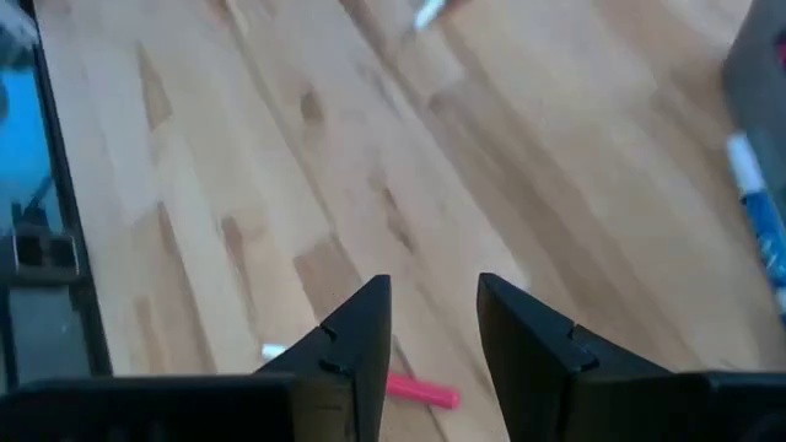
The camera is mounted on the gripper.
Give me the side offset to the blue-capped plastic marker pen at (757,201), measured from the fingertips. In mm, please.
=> 170 mm to the right.
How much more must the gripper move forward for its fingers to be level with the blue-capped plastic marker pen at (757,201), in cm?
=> About 9.4 cm.
